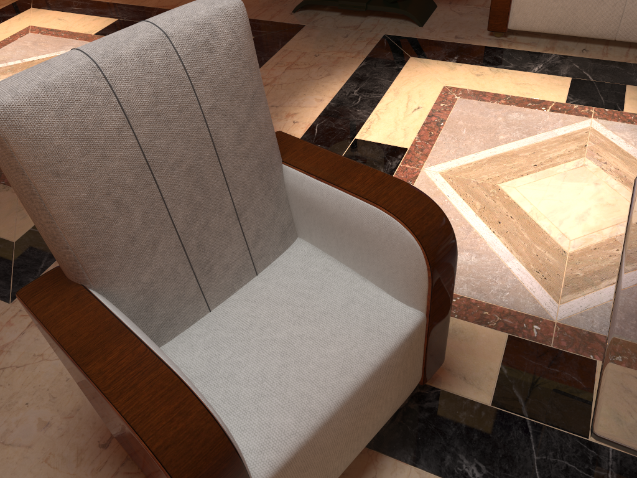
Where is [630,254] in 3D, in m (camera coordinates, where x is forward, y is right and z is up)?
(1.15, 0.65, -0.08)

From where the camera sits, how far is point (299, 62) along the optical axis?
9.78 ft

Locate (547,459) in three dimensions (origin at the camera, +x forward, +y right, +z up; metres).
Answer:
(1.33, 0.56, -0.59)

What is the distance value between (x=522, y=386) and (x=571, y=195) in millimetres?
857

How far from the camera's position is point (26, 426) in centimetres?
151

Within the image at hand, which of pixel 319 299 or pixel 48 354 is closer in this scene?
pixel 319 299

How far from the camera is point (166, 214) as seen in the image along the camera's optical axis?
1105 millimetres

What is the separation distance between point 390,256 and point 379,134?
1.30 meters

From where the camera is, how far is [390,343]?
1194 millimetres

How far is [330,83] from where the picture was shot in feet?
9.15

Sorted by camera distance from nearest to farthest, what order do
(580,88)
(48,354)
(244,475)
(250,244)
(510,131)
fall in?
(244,475) → (250,244) → (48,354) → (510,131) → (580,88)

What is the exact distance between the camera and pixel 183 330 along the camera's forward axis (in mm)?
1244

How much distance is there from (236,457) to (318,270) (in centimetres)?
54

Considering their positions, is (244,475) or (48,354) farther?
(48,354)

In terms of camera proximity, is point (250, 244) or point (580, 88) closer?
point (250, 244)

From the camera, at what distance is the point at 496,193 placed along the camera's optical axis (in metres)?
2.07

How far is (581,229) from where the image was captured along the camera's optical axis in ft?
6.21

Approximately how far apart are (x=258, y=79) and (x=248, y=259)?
417 millimetres

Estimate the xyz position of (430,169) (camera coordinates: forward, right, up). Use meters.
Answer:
(2.20, 0.45, 0.19)

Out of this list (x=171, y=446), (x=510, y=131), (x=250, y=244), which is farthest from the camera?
(x=510, y=131)

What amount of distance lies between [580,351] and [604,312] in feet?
0.58

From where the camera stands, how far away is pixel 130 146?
3.31 feet

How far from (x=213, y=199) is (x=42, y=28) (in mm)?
3155
